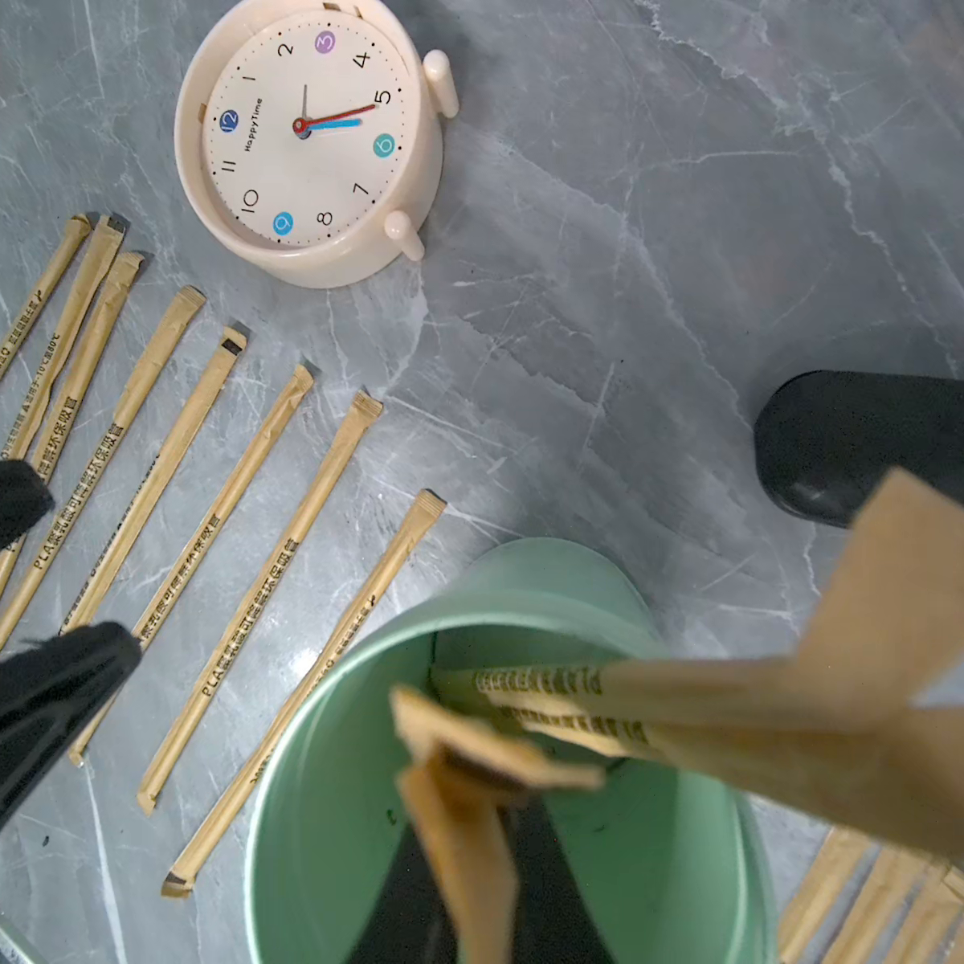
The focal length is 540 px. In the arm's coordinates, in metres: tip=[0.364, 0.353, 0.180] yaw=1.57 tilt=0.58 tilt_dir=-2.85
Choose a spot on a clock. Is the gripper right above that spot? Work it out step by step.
Clock: pixel (312, 102)
Going straight down, the gripper lands at: (466, 777)
Error right in the picture ≈ -0.099 m
Error up in the picture ≈ 0.224 m
Picture right, in the arm's axes = (cos(yaw), sin(yaw)) = (cos(1.57), sin(1.57)) = (0.001, 1.000)
Picture up, in the arm's axes = (-sin(yaw), cos(yaw)) = (-1.000, 0.001)
Move = error right × picture right + error up × picture up = -0.099 × (0.001, 1.000) + 0.224 × (-1.000, 0.001) = (-0.224, -0.099) m
Target = tip + move = (0.364, 0.353) + (-0.224, -0.099) = (0.140, 0.254) m
Distance to move = √((-0.224)² + (-0.099)²) = 0.245 m
Lined up (within 0.02 m)? 0.245 ≥ 0.02, so no
